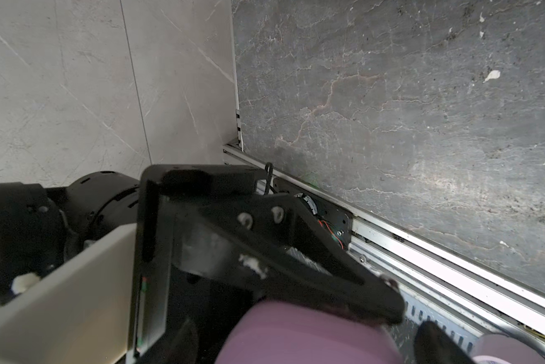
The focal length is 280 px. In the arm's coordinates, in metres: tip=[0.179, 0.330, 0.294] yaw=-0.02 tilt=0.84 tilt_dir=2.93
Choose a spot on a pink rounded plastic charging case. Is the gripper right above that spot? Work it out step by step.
Pink rounded plastic charging case: at (310, 359)
Going straight down, the gripper lands at: (304, 333)
Error right in the image ≈ 0.011 m
Error up in the image ≈ 0.005 m, ignoring height (the point only appears below the landing spot because of the viewpoint)
Image right, in the arm's axes = (cos(yaw), sin(yaw)) = (cos(-0.02), sin(-0.02)) = (1.000, -0.020)
Image up, in the arm's axes = (-sin(yaw), cos(yaw)) = (0.020, 1.000)
Move = error right × image right + error up × image up = 0.011 × (1.000, -0.020) + 0.005 × (0.020, 1.000) = (0.011, 0.005) m
New position = tip + move = (0.179, 0.330) + (0.011, 0.005) = (0.190, 0.335) m
Length of the move = √(0.011² + 0.005²) = 0.012 m
Lined up (within 0.02 m)? 0.012 < 0.02, so yes
